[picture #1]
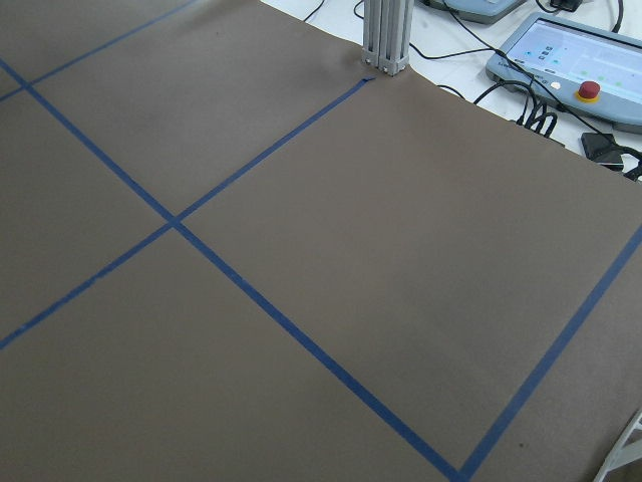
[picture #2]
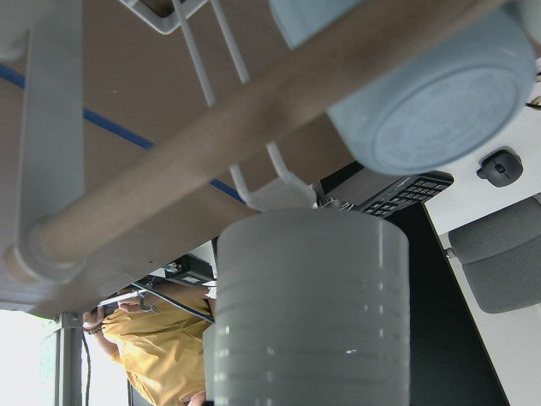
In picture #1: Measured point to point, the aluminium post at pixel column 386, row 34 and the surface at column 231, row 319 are 17.2 inches apart.
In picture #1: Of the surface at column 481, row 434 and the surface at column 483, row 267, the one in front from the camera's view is the surface at column 481, row 434.
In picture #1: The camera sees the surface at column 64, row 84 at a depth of 28.0 inches.
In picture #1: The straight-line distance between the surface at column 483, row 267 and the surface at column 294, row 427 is 9.8 inches.
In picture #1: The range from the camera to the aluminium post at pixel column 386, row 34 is 24.9 inches.
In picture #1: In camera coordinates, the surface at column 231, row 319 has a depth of 18.2 inches.
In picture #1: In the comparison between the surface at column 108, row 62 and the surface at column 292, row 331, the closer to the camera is the surface at column 292, row 331.
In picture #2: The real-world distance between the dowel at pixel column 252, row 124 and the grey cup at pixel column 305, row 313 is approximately 2.1 inches.
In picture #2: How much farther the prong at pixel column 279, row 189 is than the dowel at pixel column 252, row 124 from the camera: 2.4 inches.
